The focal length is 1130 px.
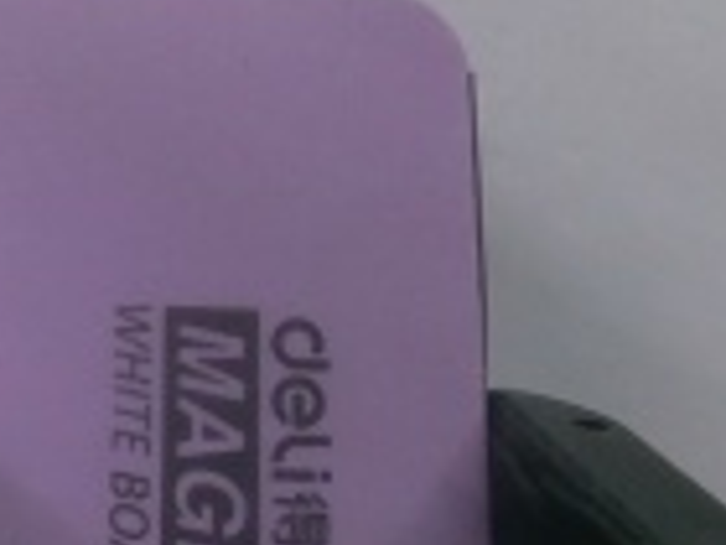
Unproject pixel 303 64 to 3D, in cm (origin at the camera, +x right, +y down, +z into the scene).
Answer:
(-0.5, -1.6, 9.1)

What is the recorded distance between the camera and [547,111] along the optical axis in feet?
0.641

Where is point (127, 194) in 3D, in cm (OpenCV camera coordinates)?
(-1.8, -0.6, 8.5)

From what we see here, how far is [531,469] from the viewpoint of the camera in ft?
0.279

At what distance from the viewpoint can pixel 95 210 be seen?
0.084m

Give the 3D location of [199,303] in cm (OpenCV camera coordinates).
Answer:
(-1.2, 0.2, 8.4)

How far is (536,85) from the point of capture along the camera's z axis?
0.646 ft

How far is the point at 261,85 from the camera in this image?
0.295ft

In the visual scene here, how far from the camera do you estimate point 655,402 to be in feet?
0.578

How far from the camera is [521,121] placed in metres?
0.193

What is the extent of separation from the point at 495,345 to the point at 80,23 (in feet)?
0.326

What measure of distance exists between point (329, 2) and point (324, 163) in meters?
0.013

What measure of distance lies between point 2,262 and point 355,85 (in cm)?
3.1

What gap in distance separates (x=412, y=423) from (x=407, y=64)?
2.8 centimetres

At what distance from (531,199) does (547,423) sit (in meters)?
0.099

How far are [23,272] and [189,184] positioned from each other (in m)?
0.014

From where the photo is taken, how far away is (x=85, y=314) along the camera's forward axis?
0.082 m

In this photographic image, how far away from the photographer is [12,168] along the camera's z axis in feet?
0.275
